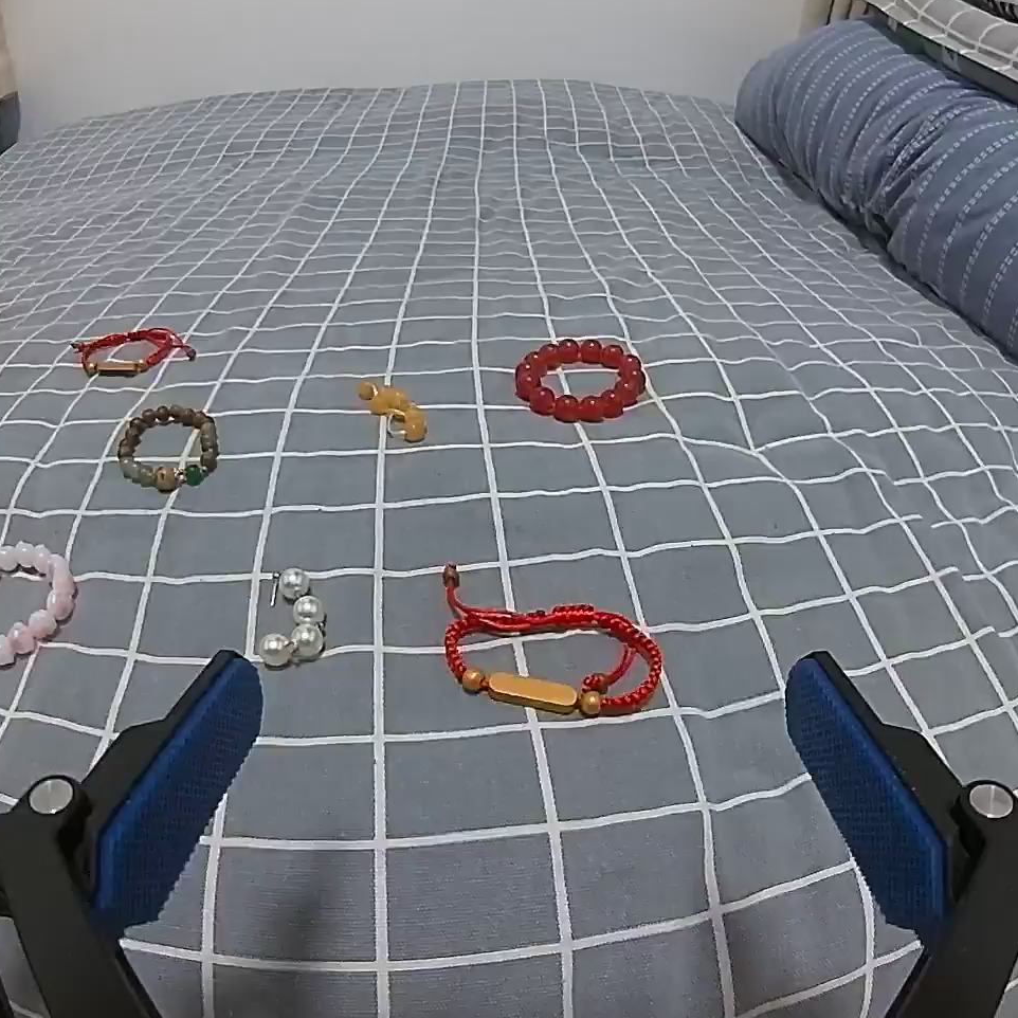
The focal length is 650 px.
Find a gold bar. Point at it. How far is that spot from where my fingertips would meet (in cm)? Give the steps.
Where the fingertips would meet: at (535, 659), depth ≈ 12.9 cm
Gold bar: at (545, 695), depth ≈ 20.4 cm
Forward = object depth − fingertip depth = 20.4 − 12.9 = 7.5 cm
Right of the fingertips ≈ 0.4 cm
Down from the fingertips ≈ 3.4 cm
Straight-line distance = √(forward² + right² + down²) = √(7.5² + 0.4² + 3.4²) = 8.2 cm
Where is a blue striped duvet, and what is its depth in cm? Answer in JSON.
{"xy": [980, 222], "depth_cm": 44.4}
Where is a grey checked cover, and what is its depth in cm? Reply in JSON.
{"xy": [457, 929], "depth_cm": 14.5}
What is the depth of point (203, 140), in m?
0.846
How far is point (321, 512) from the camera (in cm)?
26.7
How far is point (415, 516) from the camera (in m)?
0.270
